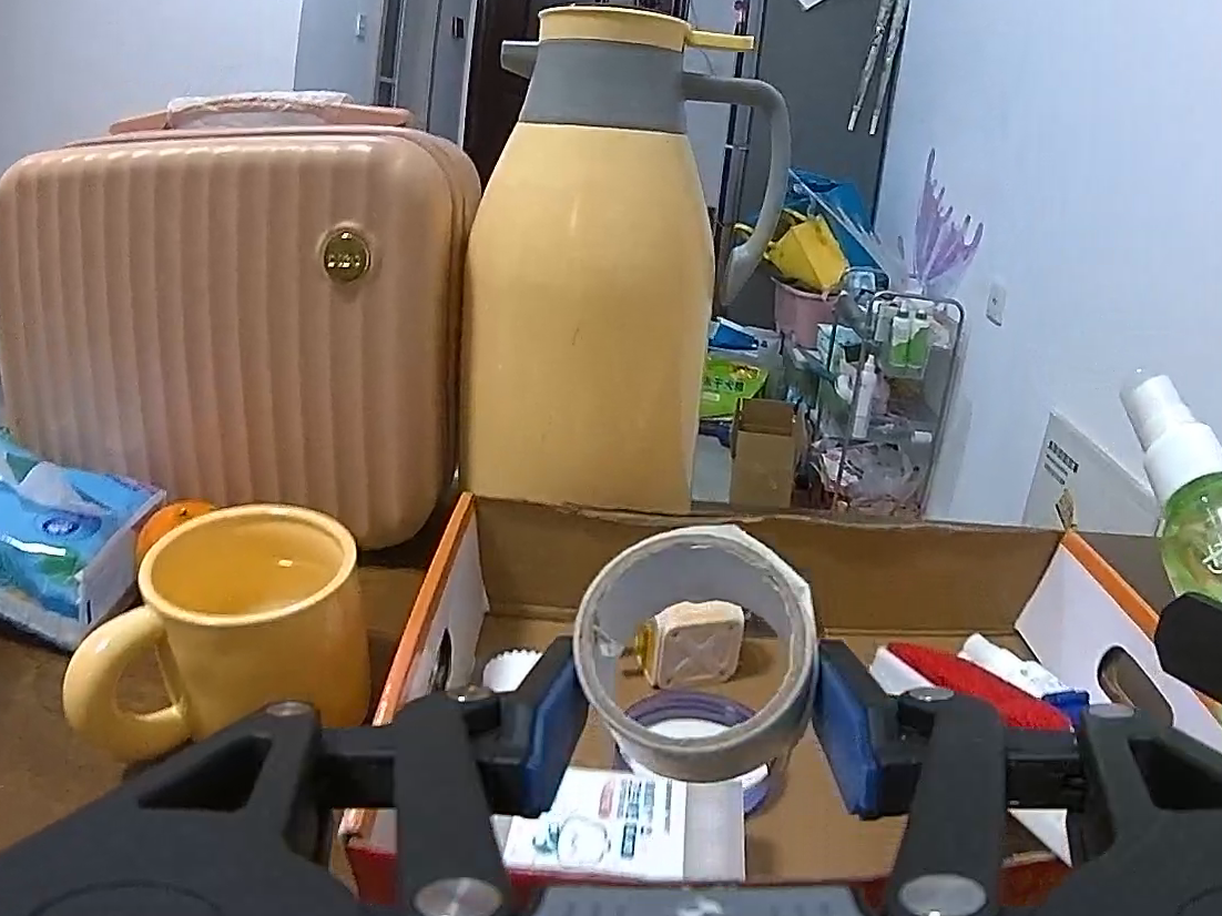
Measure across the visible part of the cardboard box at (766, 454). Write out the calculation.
True span ≈ 17.5 cm
Endpoints: (731, 452), (798, 456)
Span in the image = √((798 - 731)² + (456 - 452)²) = 67 px
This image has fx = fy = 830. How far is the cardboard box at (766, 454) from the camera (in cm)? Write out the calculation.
Distance from the camera = focal length · true span / span in the image = 830 · 17.5 / 67 = 216.8 cm
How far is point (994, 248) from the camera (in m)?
1.837
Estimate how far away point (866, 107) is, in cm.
274.6
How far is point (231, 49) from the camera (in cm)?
209.6
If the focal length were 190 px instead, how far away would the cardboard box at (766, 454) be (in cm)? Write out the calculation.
Distance from the camera = focal length · true span / span in the image = 190 · 17.5 / 67 = 49.6 cm
